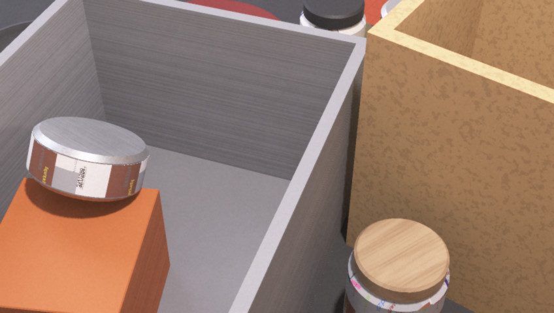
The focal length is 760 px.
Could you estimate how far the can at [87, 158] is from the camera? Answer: 52.3cm
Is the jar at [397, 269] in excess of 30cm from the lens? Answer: yes
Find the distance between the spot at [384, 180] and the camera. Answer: 58.6cm
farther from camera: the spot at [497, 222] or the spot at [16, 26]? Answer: the spot at [16, 26]
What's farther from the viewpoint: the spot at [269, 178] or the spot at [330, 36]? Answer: the spot at [269, 178]
